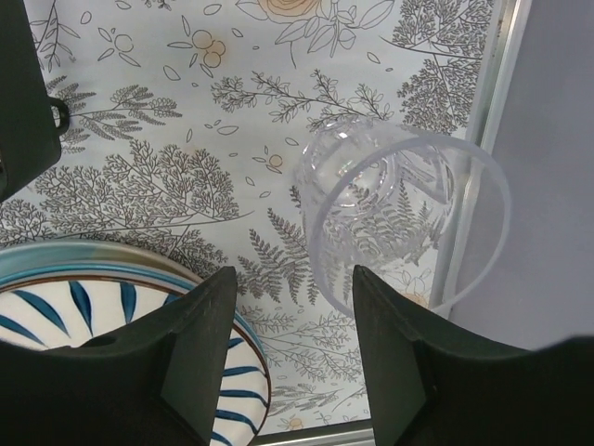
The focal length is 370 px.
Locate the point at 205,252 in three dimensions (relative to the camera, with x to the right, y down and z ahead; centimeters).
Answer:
(-5.8, 1.6, 23.1)

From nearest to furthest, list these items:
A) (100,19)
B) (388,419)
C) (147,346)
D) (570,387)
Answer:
(570,387) < (147,346) < (388,419) < (100,19)

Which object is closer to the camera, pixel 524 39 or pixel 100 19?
pixel 100 19

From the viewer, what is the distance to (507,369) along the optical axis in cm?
4.3

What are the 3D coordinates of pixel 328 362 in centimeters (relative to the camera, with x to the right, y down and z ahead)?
(2.5, 11.0, 29.6)

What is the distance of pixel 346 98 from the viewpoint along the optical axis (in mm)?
202

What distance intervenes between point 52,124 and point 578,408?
0.581 feet

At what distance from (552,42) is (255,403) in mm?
295

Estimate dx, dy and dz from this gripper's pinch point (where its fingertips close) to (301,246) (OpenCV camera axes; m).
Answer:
(0.004, -0.006, 0.092)

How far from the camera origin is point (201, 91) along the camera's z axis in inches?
7.40

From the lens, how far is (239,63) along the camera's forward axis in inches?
7.29

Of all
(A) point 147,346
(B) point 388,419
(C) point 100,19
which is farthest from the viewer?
(C) point 100,19

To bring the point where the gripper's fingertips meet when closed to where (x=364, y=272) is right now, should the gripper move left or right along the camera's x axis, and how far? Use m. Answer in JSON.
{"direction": "right", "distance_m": 0.026}

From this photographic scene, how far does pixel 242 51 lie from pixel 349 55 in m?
0.056

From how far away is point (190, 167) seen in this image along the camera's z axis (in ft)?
0.672

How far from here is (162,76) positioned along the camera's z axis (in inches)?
7.16

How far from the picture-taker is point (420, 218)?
0.248 meters

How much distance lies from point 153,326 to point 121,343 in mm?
13

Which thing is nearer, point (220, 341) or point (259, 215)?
point (220, 341)

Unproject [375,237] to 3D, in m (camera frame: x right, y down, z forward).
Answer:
(0.053, 0.007, 0.248)

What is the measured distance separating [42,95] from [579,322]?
294 millimetres

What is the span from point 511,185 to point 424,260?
0.258 feet

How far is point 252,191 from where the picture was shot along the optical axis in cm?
21.8

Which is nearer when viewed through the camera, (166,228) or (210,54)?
(210,54)

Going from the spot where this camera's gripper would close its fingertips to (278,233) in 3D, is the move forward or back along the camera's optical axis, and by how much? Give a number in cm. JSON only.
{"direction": "forward", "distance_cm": 8.5}

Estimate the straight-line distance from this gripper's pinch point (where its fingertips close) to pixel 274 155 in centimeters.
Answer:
8.6

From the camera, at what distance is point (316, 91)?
19.8 centimetres
